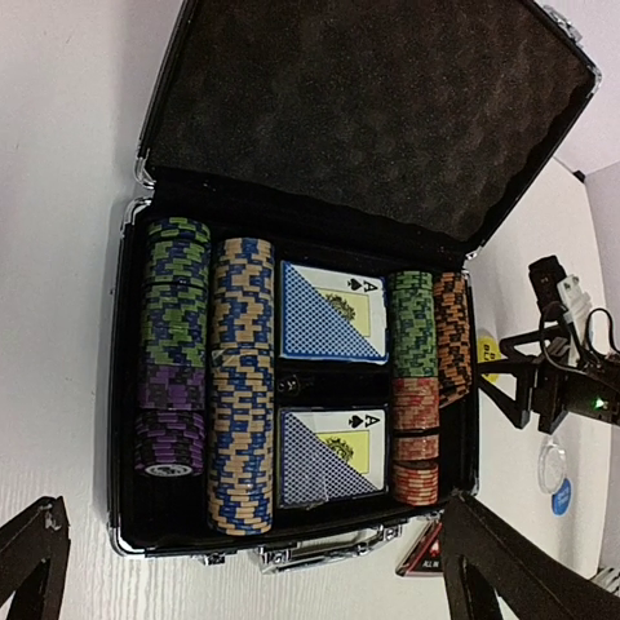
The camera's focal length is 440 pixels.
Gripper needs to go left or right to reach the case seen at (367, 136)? right
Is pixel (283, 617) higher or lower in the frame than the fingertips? lower
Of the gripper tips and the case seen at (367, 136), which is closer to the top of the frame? the case seen at (367, 136)
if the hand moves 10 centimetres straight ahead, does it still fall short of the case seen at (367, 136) yep
